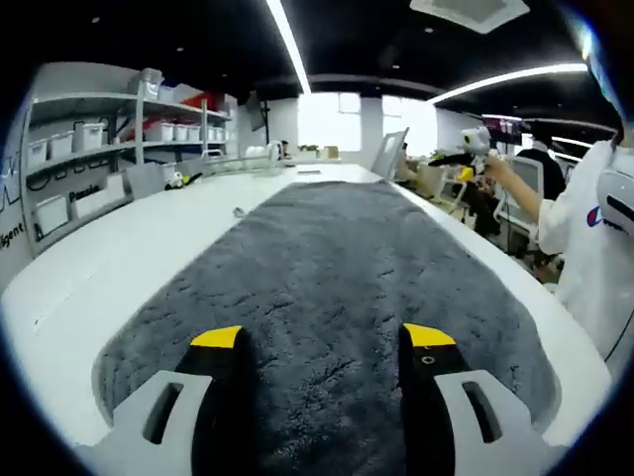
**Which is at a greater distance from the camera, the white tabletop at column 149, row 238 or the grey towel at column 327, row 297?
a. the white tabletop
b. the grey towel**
a. the white tabletop

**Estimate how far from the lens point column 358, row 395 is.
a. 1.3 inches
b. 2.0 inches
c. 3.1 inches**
c. 3.1 inches

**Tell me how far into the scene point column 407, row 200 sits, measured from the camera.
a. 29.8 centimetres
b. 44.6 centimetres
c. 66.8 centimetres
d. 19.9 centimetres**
b. 44.6 centimetres

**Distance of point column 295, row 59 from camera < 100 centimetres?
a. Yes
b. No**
b. No

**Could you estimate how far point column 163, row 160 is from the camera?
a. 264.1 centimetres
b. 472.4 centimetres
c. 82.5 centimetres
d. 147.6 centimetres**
a. 264.1 centimetres

